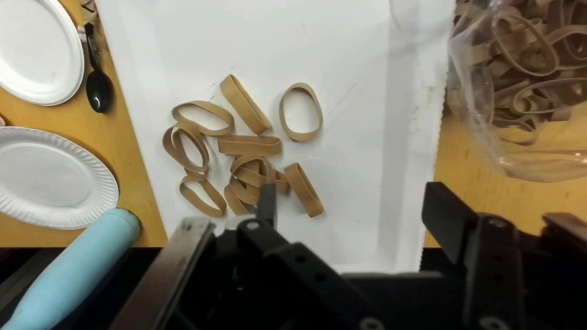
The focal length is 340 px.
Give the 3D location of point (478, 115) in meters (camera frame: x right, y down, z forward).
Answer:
(0.146, -0.039, 0.265)

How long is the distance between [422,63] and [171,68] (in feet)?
0.662

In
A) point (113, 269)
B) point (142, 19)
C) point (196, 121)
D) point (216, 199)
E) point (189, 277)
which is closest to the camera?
point (189, 277)

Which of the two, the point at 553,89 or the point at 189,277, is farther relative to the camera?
the point at 553,89

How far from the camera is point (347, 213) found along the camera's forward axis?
12.80 inches

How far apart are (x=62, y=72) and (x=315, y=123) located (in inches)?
16.10

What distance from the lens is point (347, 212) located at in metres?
0.325

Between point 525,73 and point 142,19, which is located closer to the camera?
point 525,73

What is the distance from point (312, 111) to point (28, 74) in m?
0.460

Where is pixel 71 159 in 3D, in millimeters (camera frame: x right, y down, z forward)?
(-345, -9, 525)

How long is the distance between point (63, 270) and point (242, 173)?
33.9cm

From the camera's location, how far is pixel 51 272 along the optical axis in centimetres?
45.4

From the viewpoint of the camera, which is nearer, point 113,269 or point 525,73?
point 525,73

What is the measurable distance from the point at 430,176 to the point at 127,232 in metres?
0.486

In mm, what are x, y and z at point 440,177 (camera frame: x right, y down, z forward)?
(200, 16, 455)

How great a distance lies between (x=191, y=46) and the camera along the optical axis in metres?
0.274

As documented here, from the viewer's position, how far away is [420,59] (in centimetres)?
25.2

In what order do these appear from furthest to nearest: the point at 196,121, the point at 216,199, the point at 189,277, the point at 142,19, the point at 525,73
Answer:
the point at 216,199 > the point at 196,121 > the point at 142,19 > the point at 525,73 > the point at 189,277

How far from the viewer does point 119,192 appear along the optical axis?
1.854 feet

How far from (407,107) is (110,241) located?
1.601 ft

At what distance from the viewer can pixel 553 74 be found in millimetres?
240

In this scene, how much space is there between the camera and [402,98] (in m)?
0.267

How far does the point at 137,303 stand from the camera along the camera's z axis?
8.2 cm
